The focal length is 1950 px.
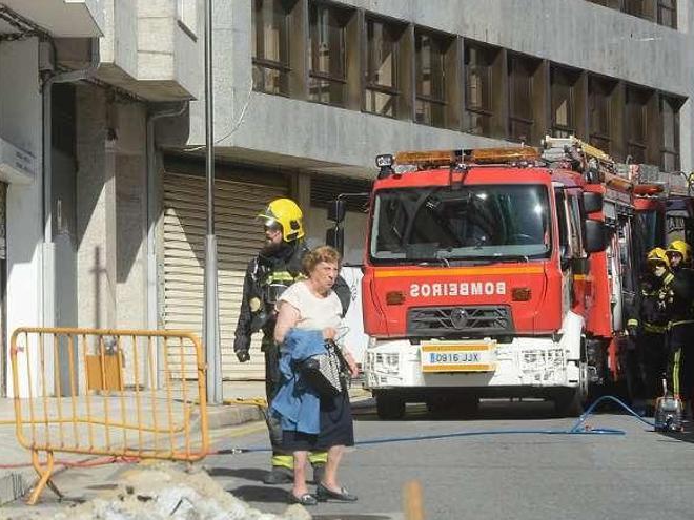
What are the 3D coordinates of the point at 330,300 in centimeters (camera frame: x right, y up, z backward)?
(-10, -25, -1197)

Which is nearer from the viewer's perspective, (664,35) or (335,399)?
(335,399)

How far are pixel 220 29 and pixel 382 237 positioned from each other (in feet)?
33.7

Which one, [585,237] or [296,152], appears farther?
[296,152]

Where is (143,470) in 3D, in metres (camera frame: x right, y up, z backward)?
(-1.16, -1.20, -11.11)

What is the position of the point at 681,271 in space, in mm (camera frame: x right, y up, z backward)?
(3480, -120, -20324)

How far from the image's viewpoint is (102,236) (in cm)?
2773

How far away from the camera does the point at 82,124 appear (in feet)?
91.6

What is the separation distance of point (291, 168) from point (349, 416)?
21438 mm

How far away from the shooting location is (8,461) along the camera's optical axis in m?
13.9

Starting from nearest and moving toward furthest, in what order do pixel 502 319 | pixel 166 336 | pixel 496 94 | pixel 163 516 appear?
pixel 163 516 → pixel 166 336 → pixel 502 319 → pixel 496 94

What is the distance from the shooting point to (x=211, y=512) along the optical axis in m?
9.63

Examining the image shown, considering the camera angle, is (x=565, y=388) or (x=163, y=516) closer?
(x=163, y=516)

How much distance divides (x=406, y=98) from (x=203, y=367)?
23.8m

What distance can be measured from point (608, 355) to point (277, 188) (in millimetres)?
12591

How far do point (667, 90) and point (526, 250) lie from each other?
24503mm

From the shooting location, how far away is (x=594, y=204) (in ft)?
66.8

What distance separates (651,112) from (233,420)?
24510 millimetres

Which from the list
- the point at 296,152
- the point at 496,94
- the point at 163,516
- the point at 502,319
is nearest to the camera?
the point at 163,516

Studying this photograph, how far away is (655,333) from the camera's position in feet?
70.7

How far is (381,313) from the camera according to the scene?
788 inches

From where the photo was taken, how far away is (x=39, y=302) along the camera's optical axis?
24.7m

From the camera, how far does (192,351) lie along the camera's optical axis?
11.9m
